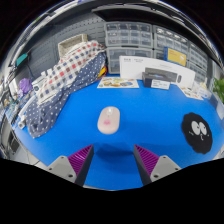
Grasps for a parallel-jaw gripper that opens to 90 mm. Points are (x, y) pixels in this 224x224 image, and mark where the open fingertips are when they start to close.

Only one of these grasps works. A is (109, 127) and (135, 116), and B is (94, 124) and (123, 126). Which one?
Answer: B

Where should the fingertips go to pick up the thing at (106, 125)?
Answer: [[96, 120], [123, 120]]

